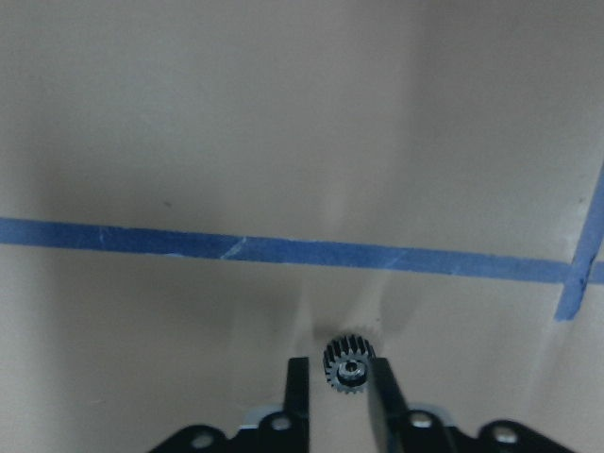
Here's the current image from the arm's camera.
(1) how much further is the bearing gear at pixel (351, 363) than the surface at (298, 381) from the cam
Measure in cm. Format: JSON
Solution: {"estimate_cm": 3.7}
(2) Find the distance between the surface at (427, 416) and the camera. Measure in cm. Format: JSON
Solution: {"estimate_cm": 11.3}
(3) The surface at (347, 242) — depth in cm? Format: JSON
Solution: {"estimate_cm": 16.6}
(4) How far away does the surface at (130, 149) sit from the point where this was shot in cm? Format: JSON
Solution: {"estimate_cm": 15.0}
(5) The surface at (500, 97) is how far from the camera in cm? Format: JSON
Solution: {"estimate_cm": 15.3}
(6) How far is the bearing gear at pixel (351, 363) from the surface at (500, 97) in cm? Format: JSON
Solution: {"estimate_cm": 11.4}
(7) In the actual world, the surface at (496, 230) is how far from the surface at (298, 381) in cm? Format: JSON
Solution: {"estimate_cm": 9.5}
